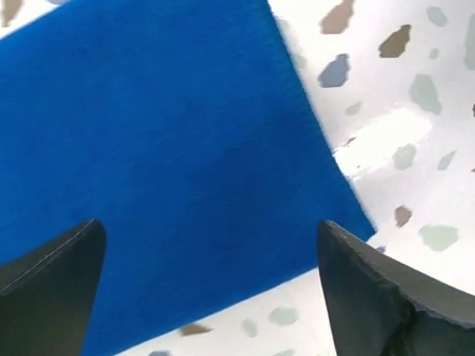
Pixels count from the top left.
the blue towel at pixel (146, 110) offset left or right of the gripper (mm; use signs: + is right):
-34
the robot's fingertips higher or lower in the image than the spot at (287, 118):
lower
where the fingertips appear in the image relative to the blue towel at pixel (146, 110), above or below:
below
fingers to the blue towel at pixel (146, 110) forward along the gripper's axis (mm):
77
